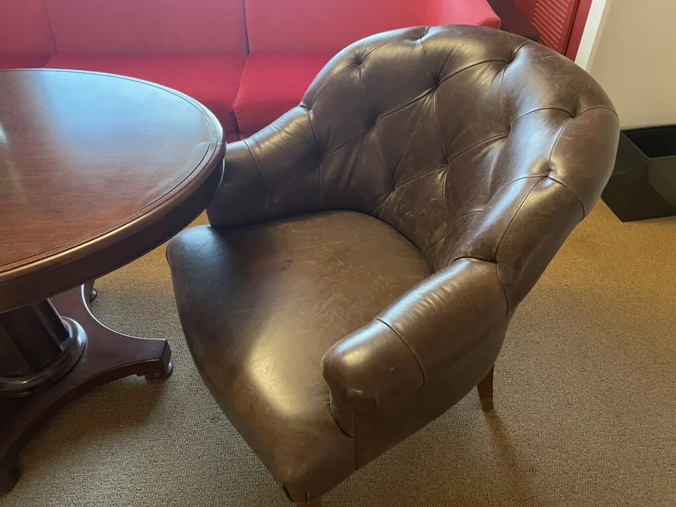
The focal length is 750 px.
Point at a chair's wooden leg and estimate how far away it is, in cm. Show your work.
Location: (486, 391)
Edges: (485, 411), (490, 368)
Size in pixels = √((490 − 485)² + (411 − 368)²) = 43 px
Real size ≈ 8.9 cm
Distance from the camera = focal length × real size / size in pixels = 750 × 8.9 / 43 = 155.2 cm
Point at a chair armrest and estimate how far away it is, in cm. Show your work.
Location: (415, 339)
Edges: (331, 400), (498, 278)
Size in pixels = √((498 − 331)² + (400 − 278)²) = 207 px
Real size ≈ 28.9 cm
Distance from the camera = focal length × real size / size in pixels = 750 × 28.9 / 207 = 104.7 cm
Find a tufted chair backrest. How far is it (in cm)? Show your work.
Location: (438, 147)
Edges: (228, 150), (614, 147)
Size in pixels = √((614 − 228)² + (150 − 147)²) = 386 px
Real size ≈ 68.5 cm
Distance from the camera = focal length × real size / size in pixels = 750 × 68.5 / 386 = 133.1 cm
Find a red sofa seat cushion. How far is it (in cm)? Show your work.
Location: (173, 75)
Edges: (55, 56), (237, 86)
Size in pixels = √((237 − 55)² + (86 − 56)²) = 184 px
Real size ≈ 51.4 cm
Distance from the camera = focal length × real size / size in pixels = 750 × 51.4 / 184 = 209.5 cm
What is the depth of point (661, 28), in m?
1.940
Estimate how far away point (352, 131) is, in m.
1.446
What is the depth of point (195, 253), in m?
1.396
